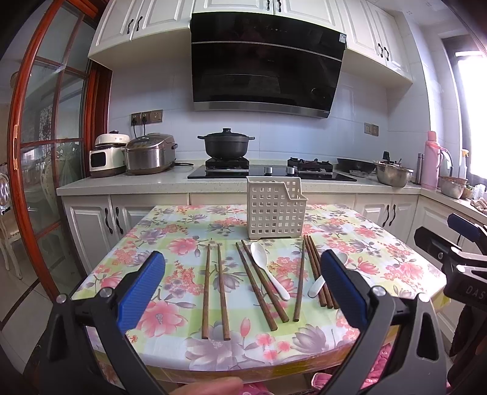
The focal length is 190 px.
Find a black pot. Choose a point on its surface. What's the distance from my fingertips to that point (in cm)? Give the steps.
Where the fingertips would meet: at (242, 249), depth ~ 13.1 cm
Black pot: at (227, 145), depth ~ 87.7 cm
Ahead = object depth - fingertip depth = 87.7 - 13.1 = 74.6 cm
Right of the fingertips ~ -7.4 cm
Down from the fingertips ~ -29.4 cm
Total distance = sqrt(ahead**2 + right**2 + down**2) = sqrt(74.6**2 + (-7.4)**2 + (-29.4)**2) = 80.5 cm
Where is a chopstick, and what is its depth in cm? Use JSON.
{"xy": [273, 325], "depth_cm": 21.8}
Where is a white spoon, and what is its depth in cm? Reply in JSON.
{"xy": [257, 250], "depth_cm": 39.1}
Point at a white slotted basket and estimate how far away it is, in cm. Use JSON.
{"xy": [276, 202], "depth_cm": 44.2}
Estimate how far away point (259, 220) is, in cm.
45.5
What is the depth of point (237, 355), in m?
0.17
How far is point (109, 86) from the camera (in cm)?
98.3
